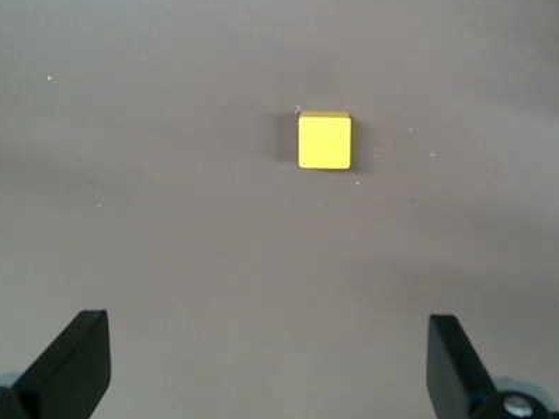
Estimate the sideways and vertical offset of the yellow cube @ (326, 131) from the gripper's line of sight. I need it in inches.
1.2 inches to the right, then 0.7 inches up
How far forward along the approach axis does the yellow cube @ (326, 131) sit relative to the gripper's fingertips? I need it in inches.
14.2 inches
